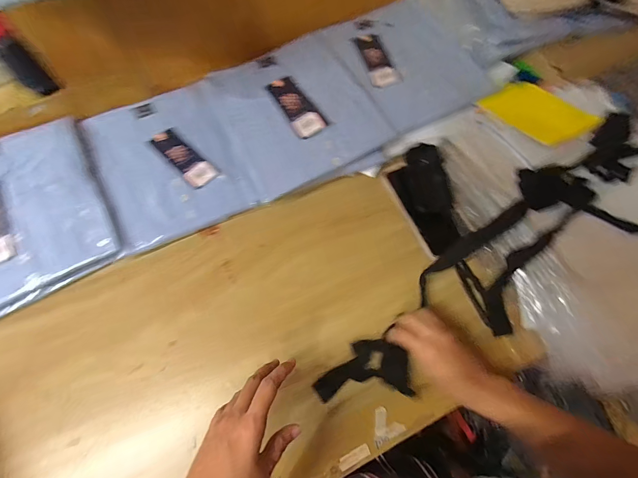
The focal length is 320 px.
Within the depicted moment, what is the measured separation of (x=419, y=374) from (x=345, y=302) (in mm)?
119

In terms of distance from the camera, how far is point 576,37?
0.529 metres

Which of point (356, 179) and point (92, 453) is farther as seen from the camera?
point (356, 179)

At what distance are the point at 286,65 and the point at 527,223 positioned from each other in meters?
0.424

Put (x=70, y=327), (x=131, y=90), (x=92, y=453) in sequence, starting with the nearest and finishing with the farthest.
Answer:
(x=92, y=453), (x=70, y=327), (x=131, y=90)

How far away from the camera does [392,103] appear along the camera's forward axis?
0.511m

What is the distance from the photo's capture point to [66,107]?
499mm

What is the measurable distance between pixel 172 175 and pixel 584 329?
56.5 centimetres

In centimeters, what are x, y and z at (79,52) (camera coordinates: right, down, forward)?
(-33.5, -26.1, 45.0)

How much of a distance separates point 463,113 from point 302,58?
0.269 metres

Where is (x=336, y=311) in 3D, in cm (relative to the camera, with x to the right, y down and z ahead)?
(2.2, 9.4, 41.6)

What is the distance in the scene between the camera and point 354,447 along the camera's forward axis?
36.7 cm

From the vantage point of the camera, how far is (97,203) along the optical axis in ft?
1.455

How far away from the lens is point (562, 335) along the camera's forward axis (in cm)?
38.1

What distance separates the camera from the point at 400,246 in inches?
17.43

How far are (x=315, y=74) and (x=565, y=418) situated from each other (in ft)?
1.754

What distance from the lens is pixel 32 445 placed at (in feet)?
1.178

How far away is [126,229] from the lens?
435 mm

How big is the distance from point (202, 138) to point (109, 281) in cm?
24.0

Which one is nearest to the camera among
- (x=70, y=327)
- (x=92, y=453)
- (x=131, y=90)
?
(x=92, y=453)

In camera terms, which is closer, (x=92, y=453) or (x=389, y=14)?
(x=92, y=453)

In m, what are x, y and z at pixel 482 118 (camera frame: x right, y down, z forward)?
(0.245, -0.181, 0.484)
